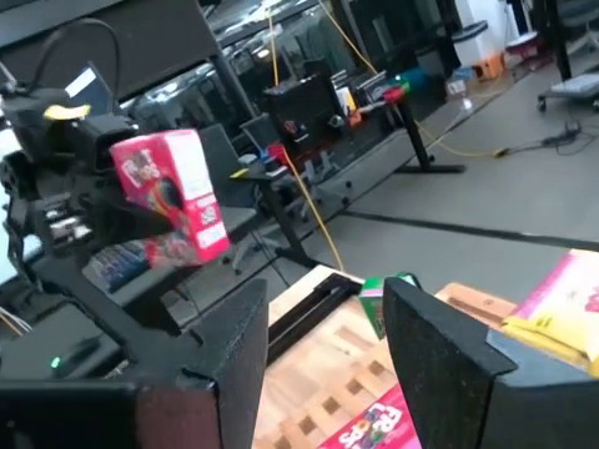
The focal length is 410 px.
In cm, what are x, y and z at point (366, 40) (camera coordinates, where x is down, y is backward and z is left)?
(-205.4, -449.6, -74.3)

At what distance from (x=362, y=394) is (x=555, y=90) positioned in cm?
390.4

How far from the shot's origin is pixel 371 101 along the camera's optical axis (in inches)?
116.14

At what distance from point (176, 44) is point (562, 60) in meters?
3.436

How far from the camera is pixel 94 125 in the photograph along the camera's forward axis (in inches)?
15.27

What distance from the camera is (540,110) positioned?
3541mm

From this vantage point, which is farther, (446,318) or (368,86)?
(368,86)

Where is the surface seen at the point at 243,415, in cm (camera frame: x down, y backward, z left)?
(3.6, -7.6, 1.1)

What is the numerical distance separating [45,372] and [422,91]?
4.651 metres

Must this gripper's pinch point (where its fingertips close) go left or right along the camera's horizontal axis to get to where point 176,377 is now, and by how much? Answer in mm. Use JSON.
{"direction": "left", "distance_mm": 26}

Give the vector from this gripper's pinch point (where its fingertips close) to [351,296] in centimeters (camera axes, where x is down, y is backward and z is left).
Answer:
(12.5, -69.8, -9.5)

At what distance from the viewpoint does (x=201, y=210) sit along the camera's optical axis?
34.8 cm

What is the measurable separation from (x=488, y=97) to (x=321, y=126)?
9.018ft

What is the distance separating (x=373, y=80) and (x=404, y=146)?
144.8 centimetres

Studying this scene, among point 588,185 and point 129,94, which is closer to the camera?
point 588,185

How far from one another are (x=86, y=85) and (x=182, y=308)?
2387 millimetres

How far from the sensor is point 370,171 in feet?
13.315

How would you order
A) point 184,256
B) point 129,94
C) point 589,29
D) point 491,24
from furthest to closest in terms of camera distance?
point 491,24, point 589,29, point 129,94, point 184,256

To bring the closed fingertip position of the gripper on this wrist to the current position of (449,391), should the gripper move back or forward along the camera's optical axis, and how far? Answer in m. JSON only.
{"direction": "back", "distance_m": 0.038}

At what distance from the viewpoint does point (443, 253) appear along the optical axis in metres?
2.332

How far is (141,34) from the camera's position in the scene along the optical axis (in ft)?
11.388

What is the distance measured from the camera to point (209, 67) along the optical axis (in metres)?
3.714

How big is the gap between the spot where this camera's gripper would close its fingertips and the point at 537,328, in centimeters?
13.0

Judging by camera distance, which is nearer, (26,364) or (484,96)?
(26,364)

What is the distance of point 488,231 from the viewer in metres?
2.333

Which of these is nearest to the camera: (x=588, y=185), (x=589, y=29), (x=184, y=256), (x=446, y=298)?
(x=184, y=256)

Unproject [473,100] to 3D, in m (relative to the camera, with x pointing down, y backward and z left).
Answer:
(-1.394, -4.541, -1.952)
